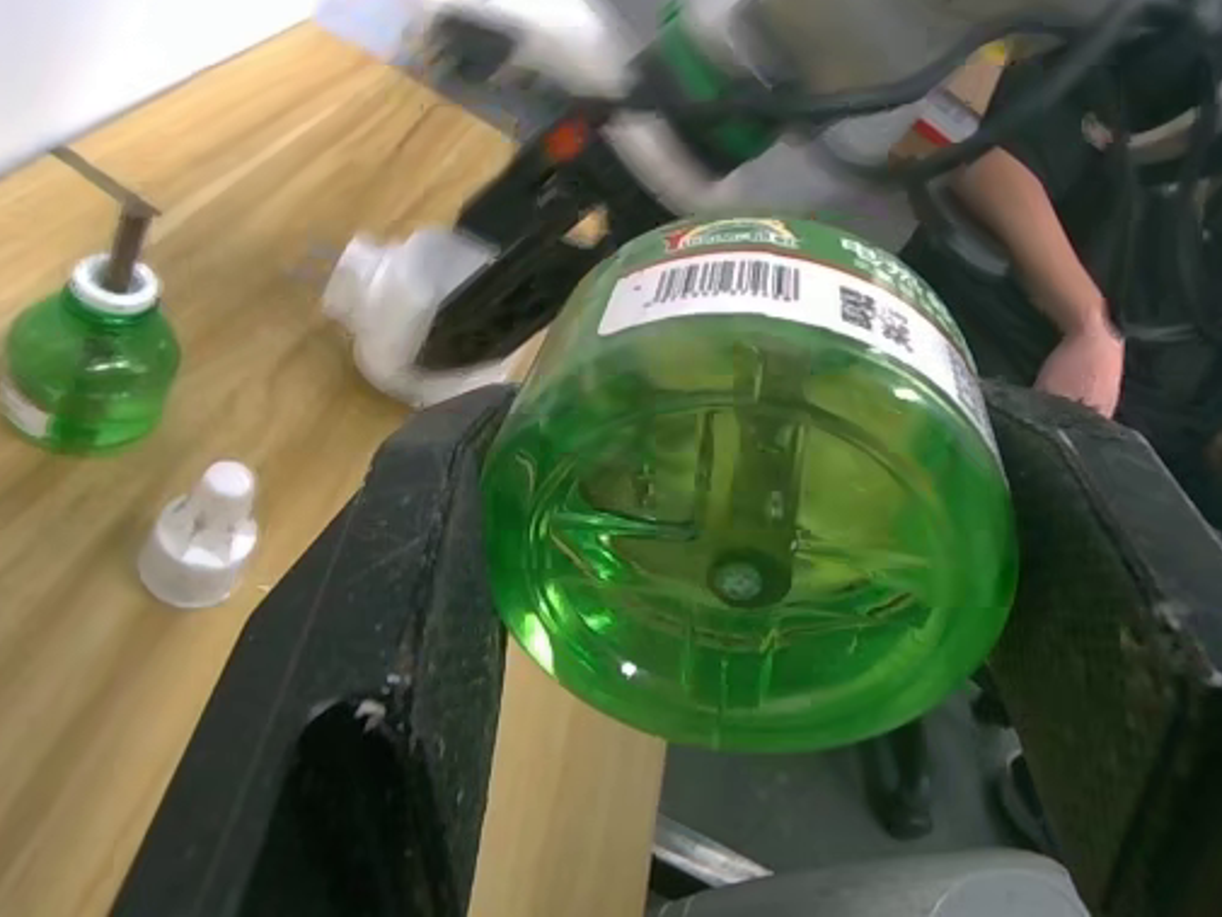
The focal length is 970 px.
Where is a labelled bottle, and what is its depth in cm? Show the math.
Position in the image: (748, 482)
Opposite edges: (485, 500), (1004, 472)
Span in the image = sqrt((1004 - 485)^2 + (500 - 472)^2) = 520 px
True span ≈ 4.3 cm
Depth = focal length * true span / span in the image = 970 * 4.3 / 520 = 8.0 cm
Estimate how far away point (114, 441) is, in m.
0.276
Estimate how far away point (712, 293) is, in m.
0.080
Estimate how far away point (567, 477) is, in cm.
8.1
